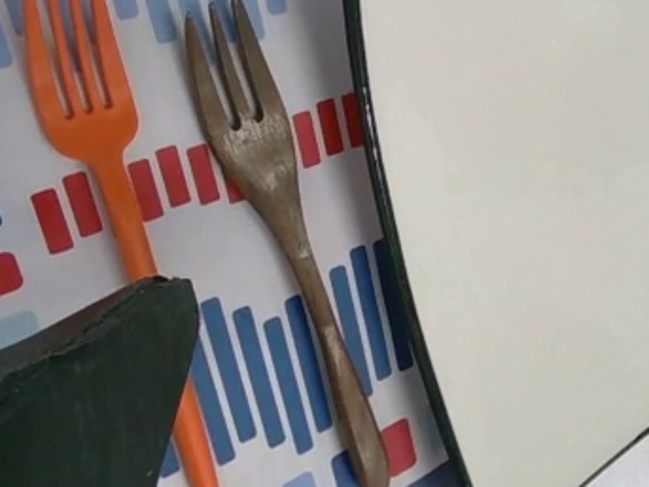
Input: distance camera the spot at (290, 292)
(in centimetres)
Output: 25.4 cm or so.
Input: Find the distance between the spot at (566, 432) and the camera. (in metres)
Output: It's about 0.297 m away.
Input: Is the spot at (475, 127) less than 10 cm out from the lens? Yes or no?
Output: No.
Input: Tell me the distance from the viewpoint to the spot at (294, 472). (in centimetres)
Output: Close to 26.8 cm.
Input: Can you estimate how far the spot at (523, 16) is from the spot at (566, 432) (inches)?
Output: Around 5.9 in, point to point.
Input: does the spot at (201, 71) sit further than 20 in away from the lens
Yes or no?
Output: No.
